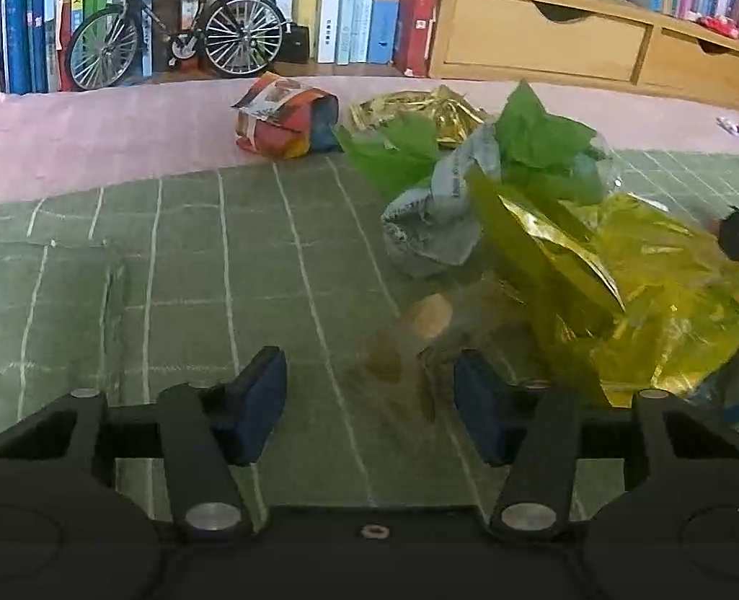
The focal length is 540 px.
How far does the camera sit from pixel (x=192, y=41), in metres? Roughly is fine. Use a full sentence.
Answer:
Pixel (x=192, y=41) has a depth from the camera of 0.36 m.
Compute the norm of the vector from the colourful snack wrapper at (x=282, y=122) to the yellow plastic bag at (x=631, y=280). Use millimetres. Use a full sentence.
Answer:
Between the colourful snack wrapper at (x=282, y=122) and the yellow plastic bag at (x=631, y=280), the distance is 185 mm.
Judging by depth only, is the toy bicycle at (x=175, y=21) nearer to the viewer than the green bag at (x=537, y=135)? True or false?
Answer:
False.
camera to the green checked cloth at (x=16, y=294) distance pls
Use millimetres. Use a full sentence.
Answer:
The green checked cloth at (x=16, y=294) sits 176 mm from the camera.
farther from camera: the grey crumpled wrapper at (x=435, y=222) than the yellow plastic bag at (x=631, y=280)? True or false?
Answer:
True.
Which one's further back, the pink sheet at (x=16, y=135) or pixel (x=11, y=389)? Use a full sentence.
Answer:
Measured from the camera, the farther of the pink sheet at (x=16, y=135) and pixel (x=11, y=389) is the pink sheet at (x=16, y=135).
